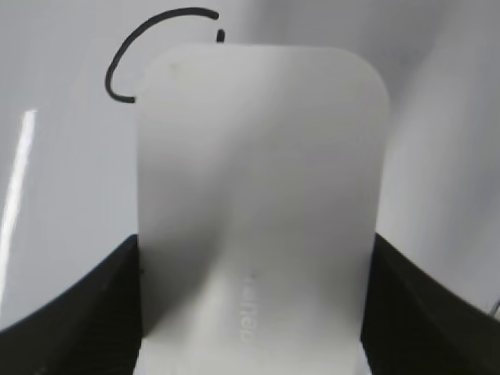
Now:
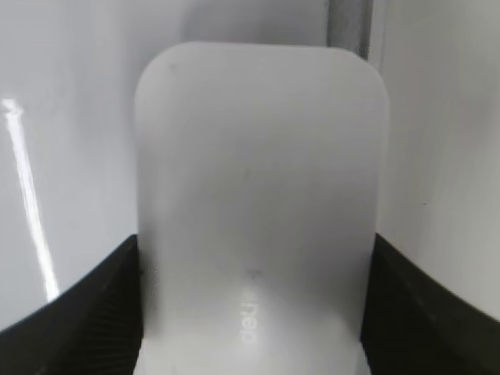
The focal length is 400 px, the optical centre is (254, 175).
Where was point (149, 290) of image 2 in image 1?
moved
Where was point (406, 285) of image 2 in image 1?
on the gripper
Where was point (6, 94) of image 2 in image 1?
[349, 21]
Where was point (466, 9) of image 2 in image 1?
out of view
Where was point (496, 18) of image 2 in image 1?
out of view
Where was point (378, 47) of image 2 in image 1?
out of view
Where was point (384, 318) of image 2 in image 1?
on the gripper
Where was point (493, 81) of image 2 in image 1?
out of view
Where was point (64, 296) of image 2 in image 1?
on the gripper
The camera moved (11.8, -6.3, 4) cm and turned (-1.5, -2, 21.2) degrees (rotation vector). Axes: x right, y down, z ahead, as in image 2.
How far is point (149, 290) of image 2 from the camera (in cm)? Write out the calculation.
In image 1: it moved, so can't triangulate
Estimated depth ≈ 10.7 cm
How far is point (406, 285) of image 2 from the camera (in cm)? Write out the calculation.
In image 1: it moves with the camera, so can't triangulate
Estimated depth ≈ 8.7 cm
